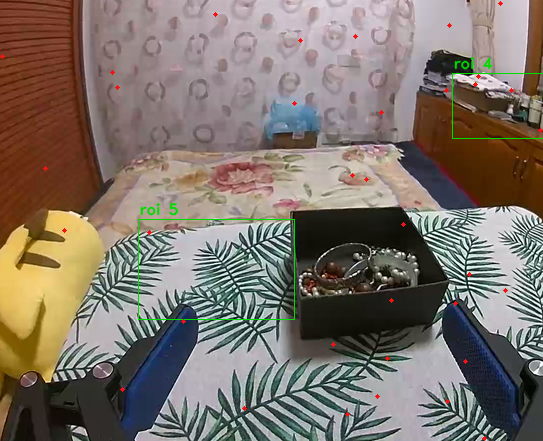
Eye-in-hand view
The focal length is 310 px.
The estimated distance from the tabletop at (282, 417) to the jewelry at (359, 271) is 0.15 metres.
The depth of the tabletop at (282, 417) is 0.19 metres.
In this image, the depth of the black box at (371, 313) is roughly 0.23 metres.
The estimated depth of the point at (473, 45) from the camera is 1.58 metres.
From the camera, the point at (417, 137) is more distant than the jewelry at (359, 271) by 1.88 metres.
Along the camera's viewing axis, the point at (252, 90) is 1.99 metres out.
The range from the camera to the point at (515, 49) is 1.30 metres.
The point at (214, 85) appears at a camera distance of 1.94 metres.
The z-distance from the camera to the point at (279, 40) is 1.82 metres.
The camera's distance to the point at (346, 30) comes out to 1.78 metres.
